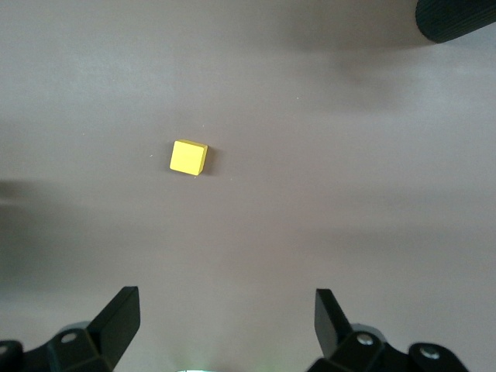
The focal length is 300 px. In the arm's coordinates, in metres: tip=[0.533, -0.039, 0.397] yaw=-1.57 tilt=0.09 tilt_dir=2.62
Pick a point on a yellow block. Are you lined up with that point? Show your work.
Yellow block: pixel (188, 153)
Going straight down, the gripper lands at: (251, 178)
Offset right in the image ≈ -0.102 m
Offset up in the image ≈ 0.052 m
Image right, in the arm's axes = (cos(yaw), sin(yaw)) = (cos(-1.57), sin(-1.57)) = (0.001, -1.000)
Image up, in the arm's axes = (-sin(yaw), cos(yaw)) = (1.000, 0.001)
Move = offset right · image right + offset up · image up = -0.102 · (0.001, -1.000) + 0.052 · (1.000, 0.001) = (0.052, 0.102) m
New position = tip + move = (0.533, -0.039) + (0.052, 0.102) = (0.585, 0.063) m
Length of the move = √(0.052² + 0.102²) = 0.114 m
Lined up (within 0.02 m)? 0.114 ≥ 0.02, so no
